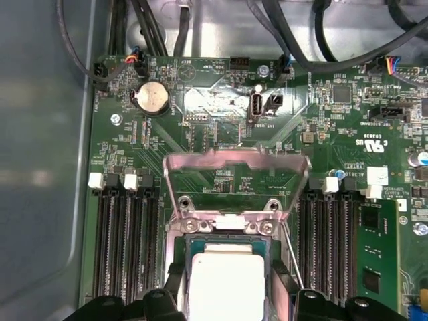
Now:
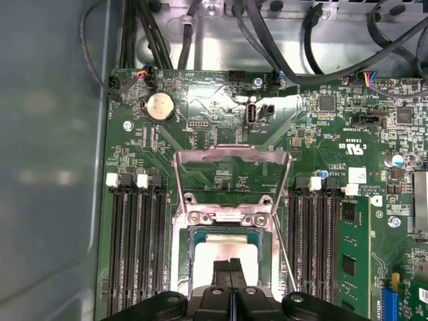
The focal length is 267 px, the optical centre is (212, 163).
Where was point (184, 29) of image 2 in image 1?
[181, 13]
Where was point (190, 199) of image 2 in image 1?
[186, 203]
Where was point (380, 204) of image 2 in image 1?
[404, 209]
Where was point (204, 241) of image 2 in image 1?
[203, 251]
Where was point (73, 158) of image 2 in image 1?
[47, 154]
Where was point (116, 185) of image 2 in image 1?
[100, 187]
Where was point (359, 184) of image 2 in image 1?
[381, 186]
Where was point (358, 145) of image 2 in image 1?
[377, 141]
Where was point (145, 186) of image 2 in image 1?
[134, 187]
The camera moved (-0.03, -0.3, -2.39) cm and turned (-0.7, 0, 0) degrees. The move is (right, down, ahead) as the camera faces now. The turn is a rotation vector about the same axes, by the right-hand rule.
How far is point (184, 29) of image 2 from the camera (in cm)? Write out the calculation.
In image 1: (181, 13)
Lens distortion: small
Without the rotation = (181, 13) rotated by (0.7, 0, 0) degrees = (181, 9)
Disparity in y = 9 - 29 = -20 px
Pixels from centre = 9 - 163 = -154 px
Depth = (focal length * move down - pixels from centre * move ahead) / disparity = (267 * (-0.3) - (-154) * (-2.39)) / (-20) = (-80.1 - 368.06) / (-20) = -448.16 / (-20) = 22.4 cm
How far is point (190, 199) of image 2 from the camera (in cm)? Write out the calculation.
In image 1: (186, 203)
Lens distortion: small
Without the rotation = (186, 203) rotated by (0.7, 0, 0) degrees = (186, 200)
Disparity in x = 186 - 190 = -4 px, too small to triangulate
Depth ≈ 19.0 cm
